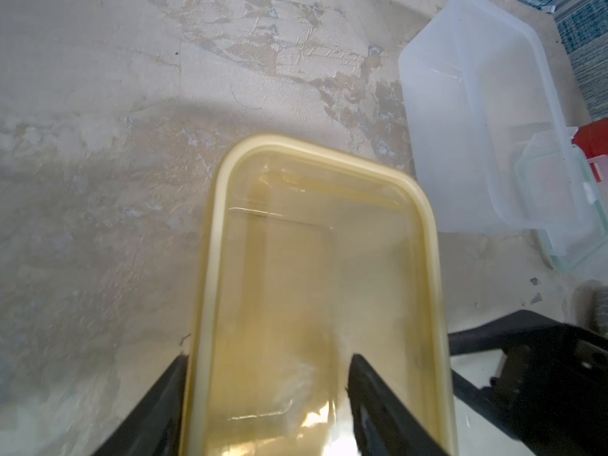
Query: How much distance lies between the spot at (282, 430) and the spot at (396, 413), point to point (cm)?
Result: About 10.4 centimeters.
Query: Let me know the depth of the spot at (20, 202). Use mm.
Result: Estimated at 108 millimeters.
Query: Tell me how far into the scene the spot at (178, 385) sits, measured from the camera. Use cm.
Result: 7.7 centimeters.
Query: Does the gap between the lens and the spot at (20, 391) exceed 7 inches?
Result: no
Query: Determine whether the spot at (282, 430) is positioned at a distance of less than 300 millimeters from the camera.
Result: yes
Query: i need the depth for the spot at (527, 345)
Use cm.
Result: Somewhere near 16.2 centimeters.
